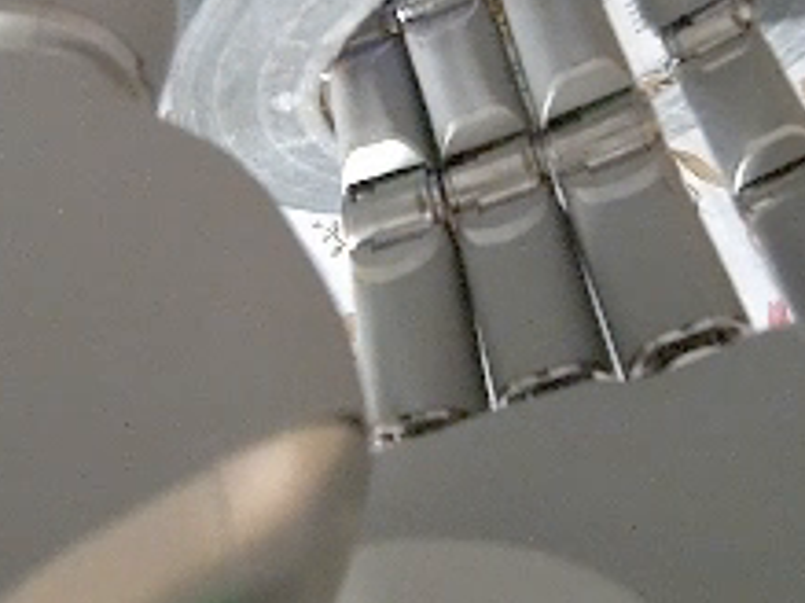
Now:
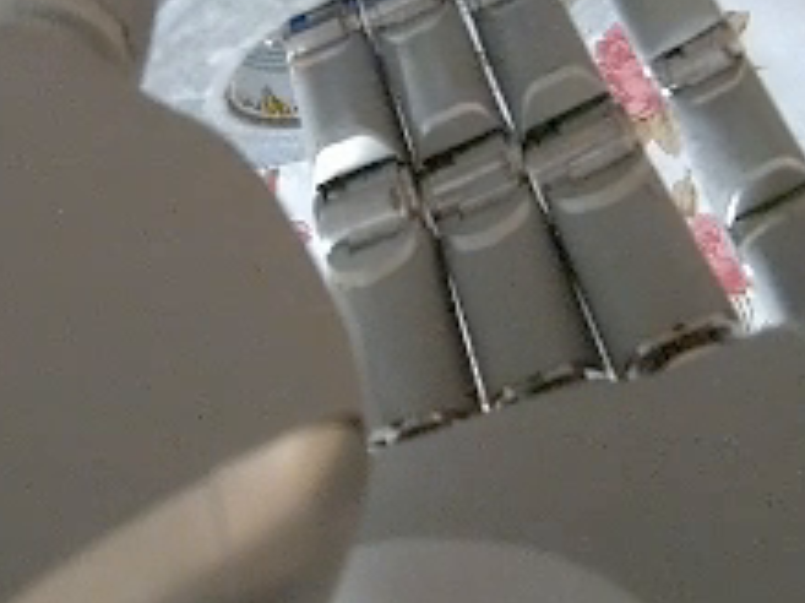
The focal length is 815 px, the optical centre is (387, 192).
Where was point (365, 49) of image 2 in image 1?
moved
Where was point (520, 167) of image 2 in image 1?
moved
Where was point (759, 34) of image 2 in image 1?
out of view
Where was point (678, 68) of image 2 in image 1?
moved
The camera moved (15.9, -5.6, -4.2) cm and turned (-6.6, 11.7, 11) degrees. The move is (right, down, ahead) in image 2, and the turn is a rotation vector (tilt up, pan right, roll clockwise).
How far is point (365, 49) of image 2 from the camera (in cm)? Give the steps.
Same point in image 1: it moved, so can't triangulate
Depth ≈ 12.2 cm
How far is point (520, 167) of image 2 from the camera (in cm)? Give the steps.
Same point in image 1: it moved, so can't triangulate
Depth ≈ 11.2 cm
